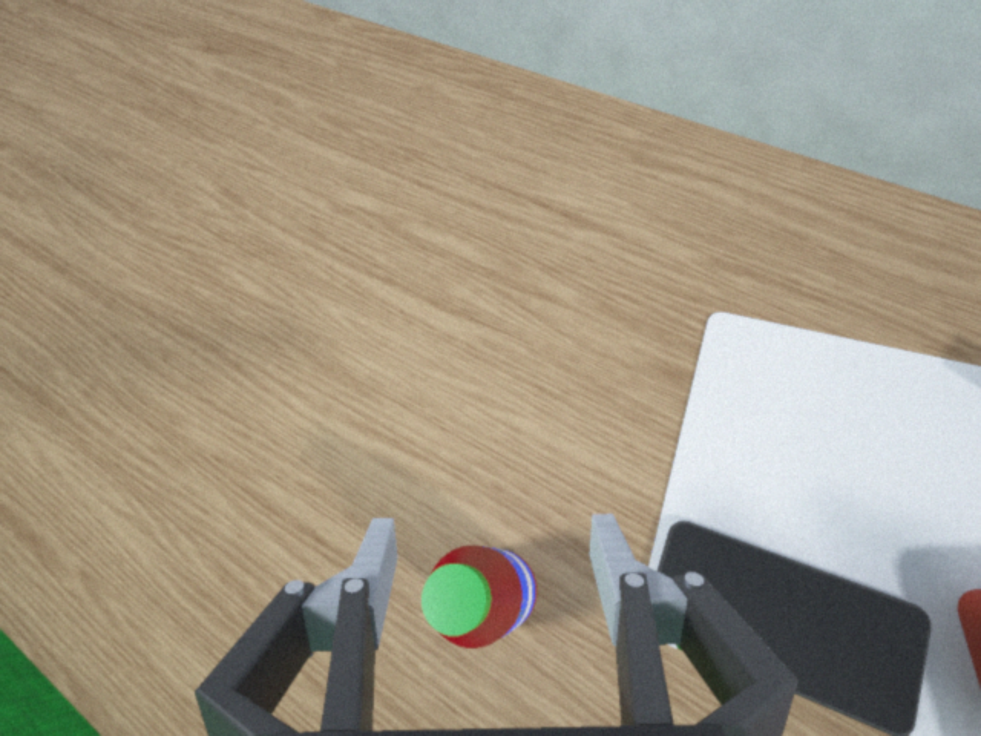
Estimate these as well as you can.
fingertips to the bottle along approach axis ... 5.2 cm
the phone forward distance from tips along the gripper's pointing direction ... 9.9 cm
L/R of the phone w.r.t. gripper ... right
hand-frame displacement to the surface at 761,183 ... 21.3 cm to the right, then 7.8 cm up, then 31.7 cm forward
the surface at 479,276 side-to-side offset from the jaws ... 0.8 cm to the left
